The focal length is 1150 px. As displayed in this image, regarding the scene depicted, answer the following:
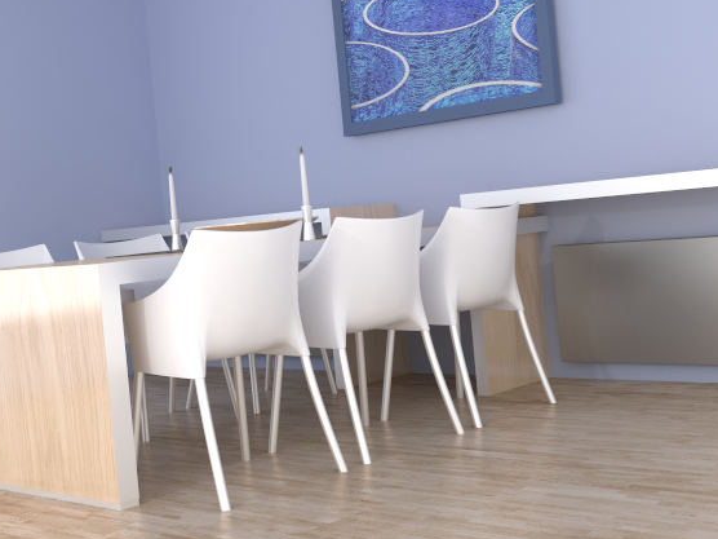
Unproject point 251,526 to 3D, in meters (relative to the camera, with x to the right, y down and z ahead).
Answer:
(-0.28, 0.67, 3.04)

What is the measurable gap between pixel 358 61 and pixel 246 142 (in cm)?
100

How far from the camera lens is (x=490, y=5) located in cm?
504

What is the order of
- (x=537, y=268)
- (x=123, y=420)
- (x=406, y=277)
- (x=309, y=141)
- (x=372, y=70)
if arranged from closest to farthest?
1. (x=123, y=420)
2. (x=406, y=277)
3. (x=537, y=268)
4. (x=372, y=70)
5. (x=309, y=141)

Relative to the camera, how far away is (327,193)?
5926 mm

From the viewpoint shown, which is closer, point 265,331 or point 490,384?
point 265,331

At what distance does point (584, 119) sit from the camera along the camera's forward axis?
15.9 feet

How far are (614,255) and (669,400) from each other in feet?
2.33

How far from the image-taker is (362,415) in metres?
4.32

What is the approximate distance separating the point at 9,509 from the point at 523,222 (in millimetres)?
2425

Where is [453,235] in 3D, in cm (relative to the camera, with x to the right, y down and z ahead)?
(35, -12, 416)

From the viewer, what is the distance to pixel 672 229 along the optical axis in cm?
462

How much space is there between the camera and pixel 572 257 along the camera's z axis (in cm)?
486

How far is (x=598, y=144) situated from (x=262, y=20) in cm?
218

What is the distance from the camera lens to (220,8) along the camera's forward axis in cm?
636

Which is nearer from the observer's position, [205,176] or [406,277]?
[406,277]

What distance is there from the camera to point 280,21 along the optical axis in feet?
19.8

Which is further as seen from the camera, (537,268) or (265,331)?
(537,268)

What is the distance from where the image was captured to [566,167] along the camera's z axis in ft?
16.2

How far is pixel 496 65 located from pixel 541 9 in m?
0.33

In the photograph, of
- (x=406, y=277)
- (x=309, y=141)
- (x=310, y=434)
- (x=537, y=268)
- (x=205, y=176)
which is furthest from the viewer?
(x=205, y=176)

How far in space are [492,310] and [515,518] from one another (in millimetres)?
1988

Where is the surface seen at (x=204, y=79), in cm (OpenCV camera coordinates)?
(-88, -108, 650)
